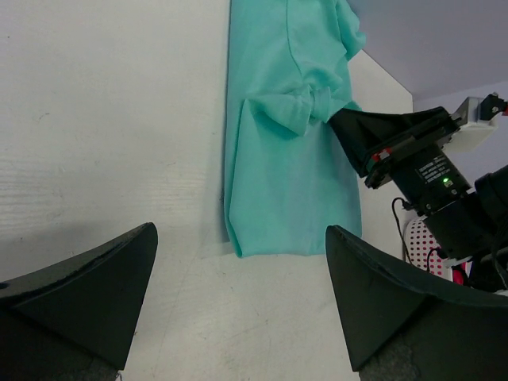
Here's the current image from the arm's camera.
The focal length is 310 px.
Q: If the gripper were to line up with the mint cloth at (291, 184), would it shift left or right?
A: right
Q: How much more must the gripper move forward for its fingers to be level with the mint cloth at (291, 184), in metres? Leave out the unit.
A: 0.131
